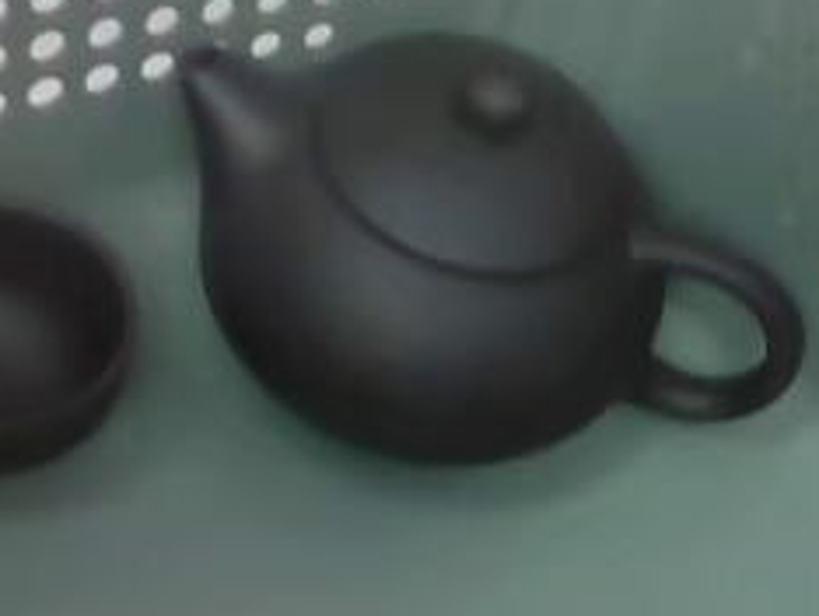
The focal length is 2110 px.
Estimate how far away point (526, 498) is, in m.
0.360
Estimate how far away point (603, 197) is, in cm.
34.0
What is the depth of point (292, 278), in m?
0.329
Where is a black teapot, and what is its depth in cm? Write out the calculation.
Location: (449, 271)
Edges: (199, 262), (703, 236)
Size in the image = sqrt((703 - 199)^2 + (262 - 236)^2) = 505 px
Actual size: about 8.2 cm
Depth = focal length * actual size / size in the image = 2110 * 8.2 / 505 = 34.3 cm
